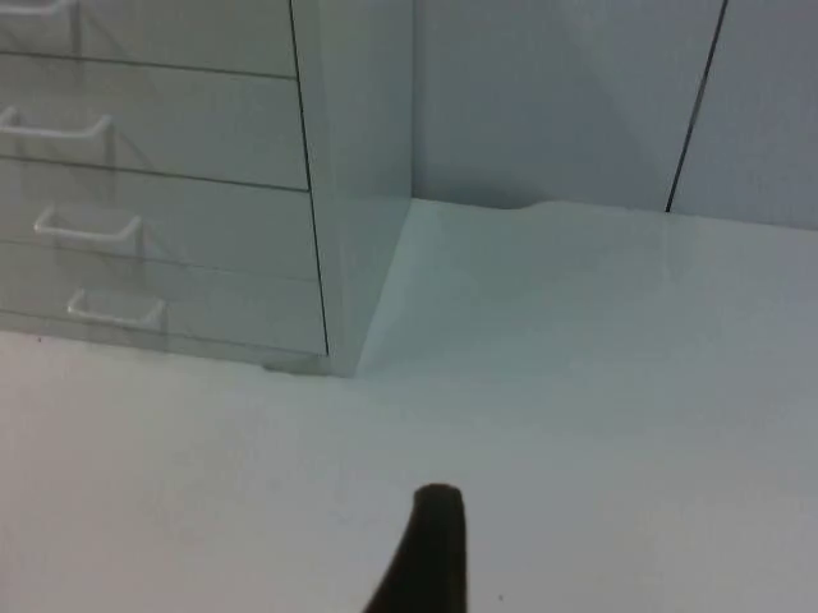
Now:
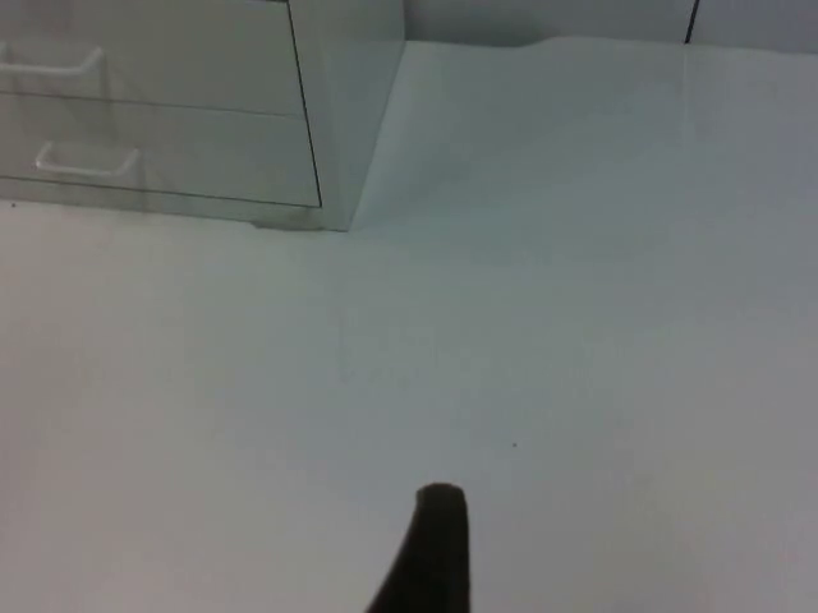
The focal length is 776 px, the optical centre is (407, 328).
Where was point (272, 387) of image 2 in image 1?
[273, 532]
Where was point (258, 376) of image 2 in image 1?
[260, 520]
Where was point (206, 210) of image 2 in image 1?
[221, 353]
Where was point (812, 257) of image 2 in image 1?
[780, 424]
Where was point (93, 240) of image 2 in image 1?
[114, 378]
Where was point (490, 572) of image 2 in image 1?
out of view
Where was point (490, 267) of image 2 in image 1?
[482, 419]
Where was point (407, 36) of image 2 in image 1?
[413, 193]
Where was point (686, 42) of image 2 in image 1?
[667, 211]
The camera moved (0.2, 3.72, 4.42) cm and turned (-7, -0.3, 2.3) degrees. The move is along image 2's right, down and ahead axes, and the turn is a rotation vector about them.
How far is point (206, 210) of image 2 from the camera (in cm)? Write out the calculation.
Match in image 1: (221, 353)
Lens distortion: small
With the camera's turn undone = (221, 353) rotated by (7, 0.3, -2.3) degrees = (224, 265)
Shift in y = 265 - 210 = 55 px
Pixels from centre = 265 - 328 = -63 px
Depth = (focal length * move down - pixels from centre * move ahead) / shift = (776 * 3.72 - (-63) * 4.42) / 55 = (2886.72 - (-278.46)) / 55 = 3165.18 / 55 = 57.5 cm
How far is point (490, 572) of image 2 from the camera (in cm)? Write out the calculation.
Match in image 1: out of view, so can't triangulate
Depth by eye ≈ 40.4 cm
